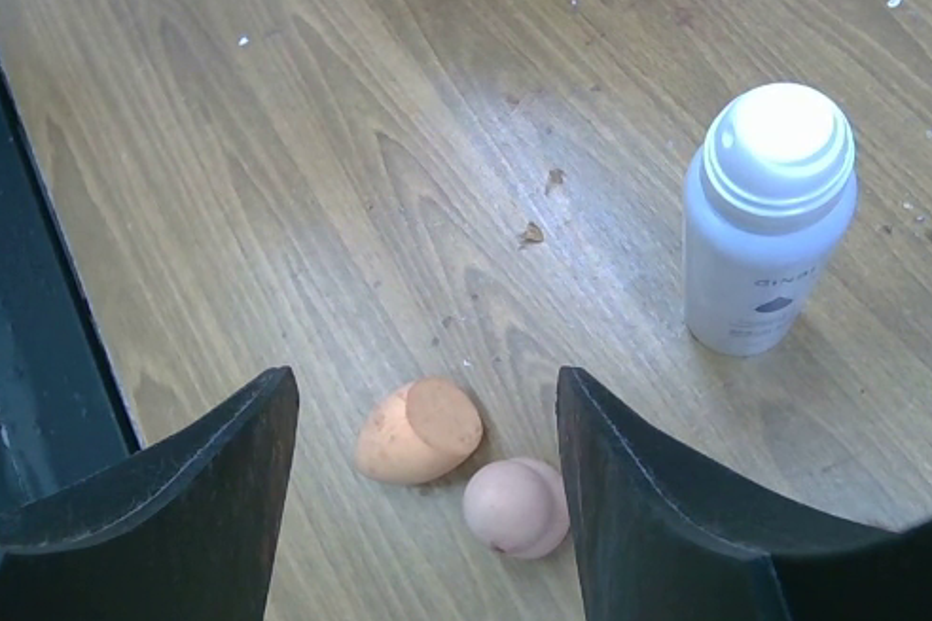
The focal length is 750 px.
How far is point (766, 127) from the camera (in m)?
0.165
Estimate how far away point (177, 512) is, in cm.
8.5
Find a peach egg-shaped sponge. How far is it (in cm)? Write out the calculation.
Pixel: (425, 426)
Opposite edges: (360, 473), (470, 399)
Size in the image = √((470 − 360)² + (473 − 399)²) = 133 px
True size ≈ 5.5 cm
Distance = focal length × true size ÷ size in the image = 750 × 5.5 ÷ 133 = 31.0 cm
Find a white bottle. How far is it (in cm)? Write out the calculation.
Pixel: (771, 180)
Opposite edges: (684, 219), (849, 219)
Size in the image = 849 − 684 = 165 px
True size ≈ 4.0 cm
Distance = focal length × true size ÷ size in the image = 750 × 4.0 ÷ 165 = 18.2 cm
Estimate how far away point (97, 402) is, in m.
0.382
